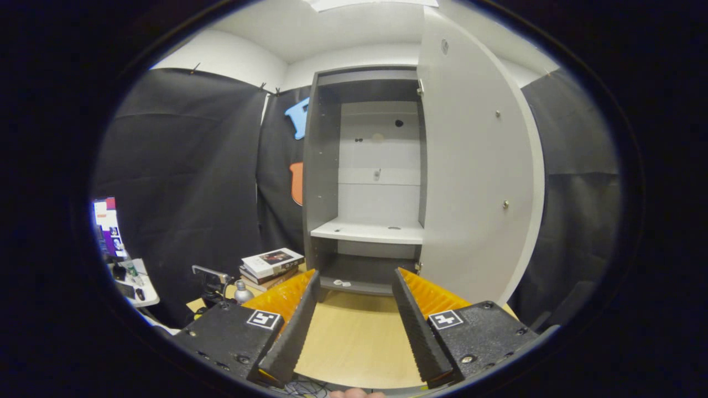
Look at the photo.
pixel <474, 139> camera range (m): 0.168
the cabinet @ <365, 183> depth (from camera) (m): 0.773
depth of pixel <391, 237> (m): 0.484
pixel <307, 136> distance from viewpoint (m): 0.490
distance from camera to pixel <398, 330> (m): 0.411
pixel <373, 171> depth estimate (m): 0.759
